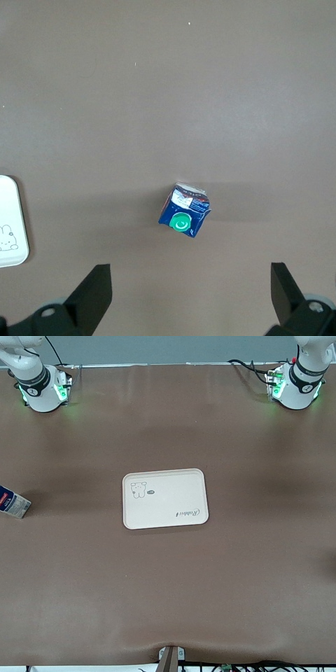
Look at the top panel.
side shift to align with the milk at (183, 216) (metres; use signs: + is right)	-0.028
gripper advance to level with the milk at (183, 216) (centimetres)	28.1
